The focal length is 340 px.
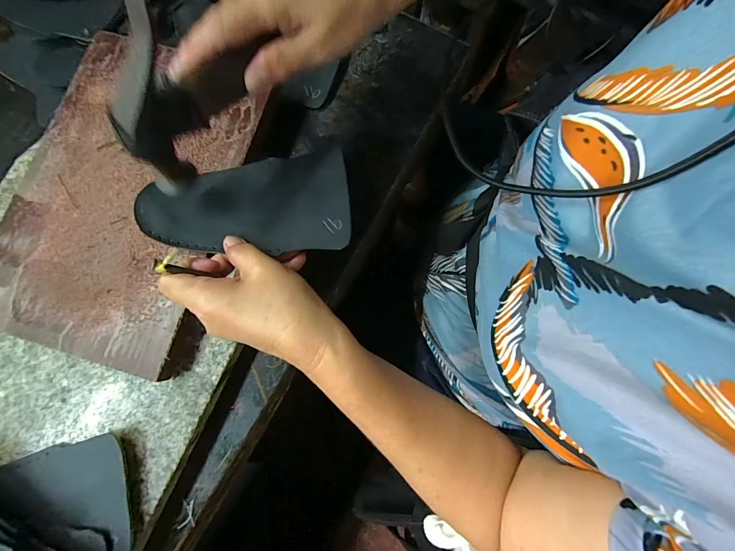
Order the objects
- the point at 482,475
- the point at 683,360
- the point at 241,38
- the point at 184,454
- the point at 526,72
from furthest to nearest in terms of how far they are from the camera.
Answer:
the point at 526,72, the point at 184,454, the point at 482,475, the point at 241,38, the point at 683,360

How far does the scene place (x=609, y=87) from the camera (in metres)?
0.20

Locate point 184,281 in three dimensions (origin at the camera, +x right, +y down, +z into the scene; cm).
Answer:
(-12.2, 0.4, 22.9)

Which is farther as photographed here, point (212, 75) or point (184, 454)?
point (184, 454)

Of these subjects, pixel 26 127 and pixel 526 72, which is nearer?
pixel 26 127

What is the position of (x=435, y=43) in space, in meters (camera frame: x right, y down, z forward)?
(0.071, -0.240, 0.354)

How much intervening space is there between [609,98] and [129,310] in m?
0.36

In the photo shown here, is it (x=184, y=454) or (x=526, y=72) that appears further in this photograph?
(x=526, y=72)

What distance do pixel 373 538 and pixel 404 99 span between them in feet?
1.91

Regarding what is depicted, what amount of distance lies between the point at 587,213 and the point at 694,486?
150 millimetres

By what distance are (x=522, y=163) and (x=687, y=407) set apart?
201mm

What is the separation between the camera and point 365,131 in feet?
1.12

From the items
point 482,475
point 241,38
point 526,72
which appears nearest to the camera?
point 241,38

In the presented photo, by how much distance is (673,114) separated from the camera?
0.18 m

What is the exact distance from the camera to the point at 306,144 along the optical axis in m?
0.34

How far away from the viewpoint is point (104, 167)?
0.973ft

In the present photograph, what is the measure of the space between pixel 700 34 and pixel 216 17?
0.848ft

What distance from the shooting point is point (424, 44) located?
0.35 meters

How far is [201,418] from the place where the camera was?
11.00 inches

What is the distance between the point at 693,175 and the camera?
163mm

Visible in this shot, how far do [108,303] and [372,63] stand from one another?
32.9 centimetres

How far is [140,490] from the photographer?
0.27 metres

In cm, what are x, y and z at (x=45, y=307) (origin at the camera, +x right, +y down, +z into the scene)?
(-25.7, 2.6, 27.4)
